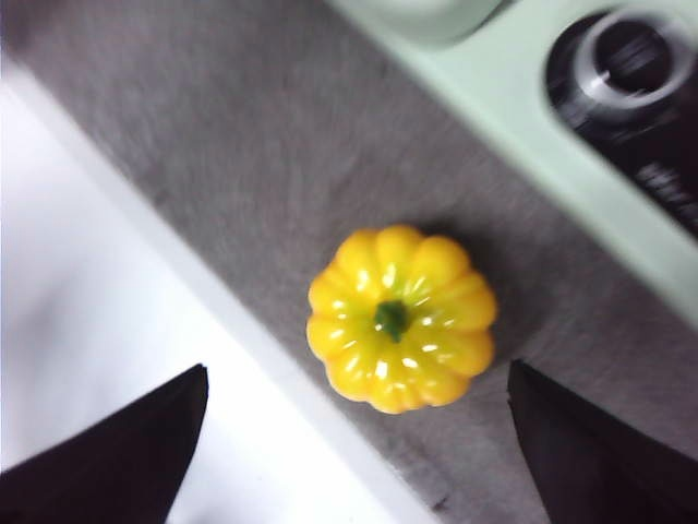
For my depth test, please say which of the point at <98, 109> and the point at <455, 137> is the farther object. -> the point at <98, 109>
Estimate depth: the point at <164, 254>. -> 10.7 inches
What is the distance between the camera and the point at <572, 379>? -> 8.8 inches
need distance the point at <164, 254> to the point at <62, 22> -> 6.0 inches
